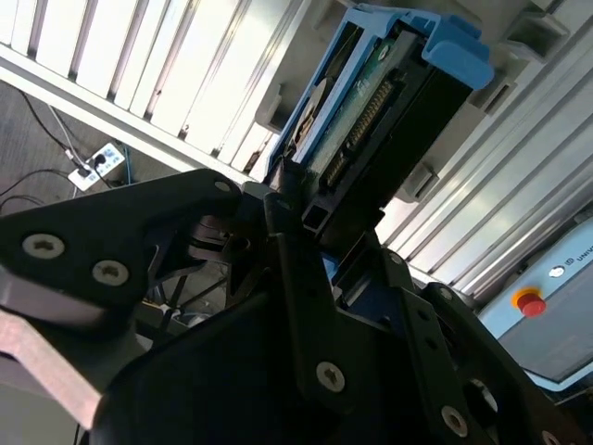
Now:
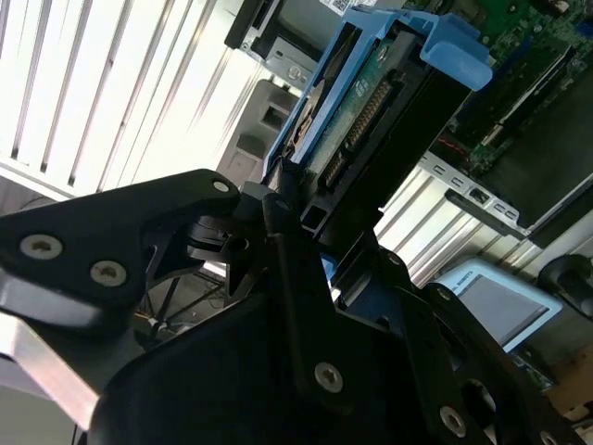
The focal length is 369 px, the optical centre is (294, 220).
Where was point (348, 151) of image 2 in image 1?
moved
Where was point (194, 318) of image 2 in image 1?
[206, 308]
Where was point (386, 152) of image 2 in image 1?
moved
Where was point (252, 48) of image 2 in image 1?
out of view
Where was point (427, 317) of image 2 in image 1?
on the gripper
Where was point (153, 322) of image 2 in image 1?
[165, 308]
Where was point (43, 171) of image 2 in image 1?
[31, 57]
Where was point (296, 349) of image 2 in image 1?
on the gripper
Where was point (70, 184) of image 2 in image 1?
[72, 81]
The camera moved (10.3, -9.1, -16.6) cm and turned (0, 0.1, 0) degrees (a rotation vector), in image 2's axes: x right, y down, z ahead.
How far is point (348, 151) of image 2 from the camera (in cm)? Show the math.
In image 1: it moved, so can't triangulate
Estimated depth ≈ 12.6 cm
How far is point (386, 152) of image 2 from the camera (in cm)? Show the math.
In image 1: it moved, so can't triangulate
Estimated depth ≈ 12.3 cm
